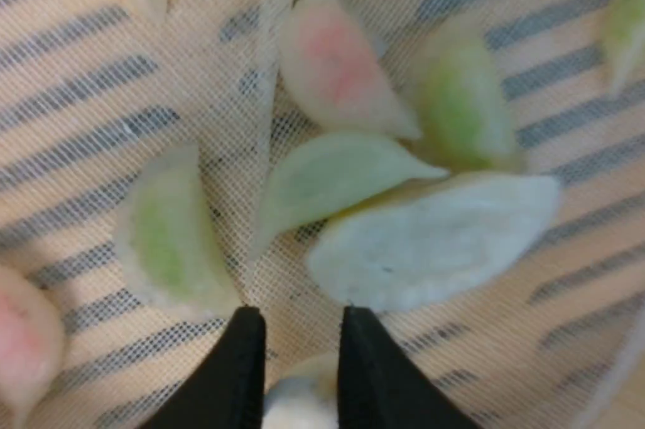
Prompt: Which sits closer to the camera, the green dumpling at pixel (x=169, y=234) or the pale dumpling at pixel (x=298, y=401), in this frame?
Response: the pale dumpling

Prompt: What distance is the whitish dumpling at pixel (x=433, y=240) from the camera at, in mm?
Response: ~143 millimetres

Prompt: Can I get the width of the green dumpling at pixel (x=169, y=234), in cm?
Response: ~2.6 centimetres

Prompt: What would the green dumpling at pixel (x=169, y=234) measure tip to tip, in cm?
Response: ~4.3 centimetres

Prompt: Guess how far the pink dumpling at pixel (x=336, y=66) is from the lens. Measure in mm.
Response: ~136 millimetres

